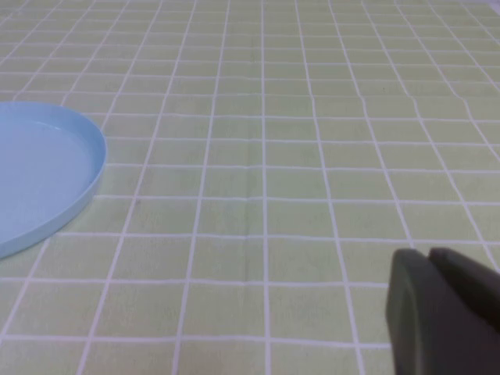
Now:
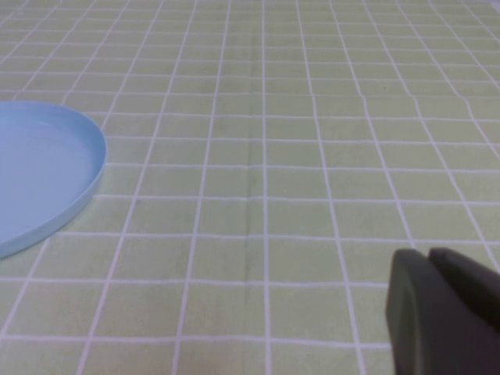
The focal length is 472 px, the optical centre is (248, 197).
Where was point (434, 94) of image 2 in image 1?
[433, 94]
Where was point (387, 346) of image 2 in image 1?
[387, 346]
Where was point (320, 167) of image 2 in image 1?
[319, 168]
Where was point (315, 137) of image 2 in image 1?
[314, 138]
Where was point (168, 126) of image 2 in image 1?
[167, 127]
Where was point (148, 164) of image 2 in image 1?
[148, 164]
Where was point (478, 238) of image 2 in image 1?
[477, 238]
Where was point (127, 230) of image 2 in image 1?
[127, 231]
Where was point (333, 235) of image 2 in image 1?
[332, 235]
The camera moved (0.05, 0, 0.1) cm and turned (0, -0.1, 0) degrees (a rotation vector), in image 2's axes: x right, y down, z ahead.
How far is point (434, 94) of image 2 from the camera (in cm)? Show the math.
Same point in image 1: (433, 94)
Lens distortion: small
With the camera's turn undone = (433, 94) rotated by (0, 0.1, 0) degrees = (434, 94)
Disparity in x = 434 − 434 = 0 px, too small to triangulate
Depth ≈ 49.6 cm
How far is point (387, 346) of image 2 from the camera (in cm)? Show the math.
Same point in image 1: (387, 346)
Lens distortion: small
With the camera's turn undone = (387, 346) rotated by (0, 0.1, 0) degrees = (388, 346)
Disparity in x = 388 − 387 = 1 px, too small to triangulate
Depth ≈ 26.6 cm
